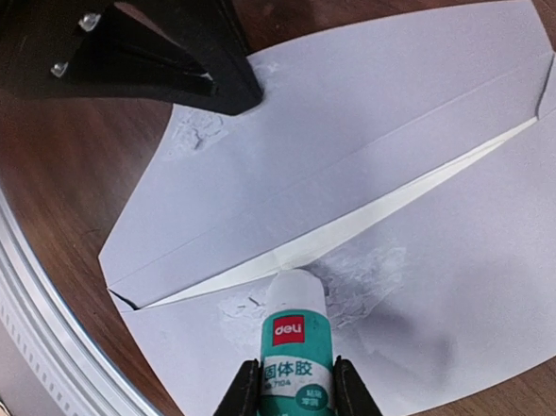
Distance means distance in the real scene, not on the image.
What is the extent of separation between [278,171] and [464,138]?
69 millimetres

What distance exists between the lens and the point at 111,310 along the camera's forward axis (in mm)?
160

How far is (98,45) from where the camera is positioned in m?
0.08

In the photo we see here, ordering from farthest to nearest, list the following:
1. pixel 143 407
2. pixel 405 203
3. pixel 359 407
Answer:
pixel 143 407 → pixel 405 203 → pixel 359 407

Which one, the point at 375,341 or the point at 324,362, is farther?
the point at 375,341

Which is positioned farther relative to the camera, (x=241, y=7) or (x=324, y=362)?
(x=241, y=7)

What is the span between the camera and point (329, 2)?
106mm

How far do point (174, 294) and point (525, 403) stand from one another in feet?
0.57

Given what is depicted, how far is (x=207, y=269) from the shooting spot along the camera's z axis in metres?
0.13

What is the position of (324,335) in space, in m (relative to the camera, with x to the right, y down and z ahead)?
(0.014, 0.039, 0.093)

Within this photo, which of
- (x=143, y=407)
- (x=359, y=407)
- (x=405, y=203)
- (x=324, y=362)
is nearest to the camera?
(x=359, y=407)

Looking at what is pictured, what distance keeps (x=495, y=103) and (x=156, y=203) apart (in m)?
0.14

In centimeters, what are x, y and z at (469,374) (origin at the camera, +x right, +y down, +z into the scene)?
(7.9, 7.0, 10.4)

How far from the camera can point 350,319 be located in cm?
11.6

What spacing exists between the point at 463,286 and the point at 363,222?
0.149 feet

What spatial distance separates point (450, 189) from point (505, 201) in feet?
0.07

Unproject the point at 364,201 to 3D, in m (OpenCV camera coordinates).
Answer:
(0.031, -0.002, 0.110)

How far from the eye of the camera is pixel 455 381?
0.11 m

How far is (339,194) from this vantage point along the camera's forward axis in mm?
113

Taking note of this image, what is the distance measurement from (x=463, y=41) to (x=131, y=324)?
8.01 inches

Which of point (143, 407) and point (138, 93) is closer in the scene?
point (138, 93)

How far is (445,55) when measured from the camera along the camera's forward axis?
9.5 centimetres

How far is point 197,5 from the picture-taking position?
6.1 centimetres
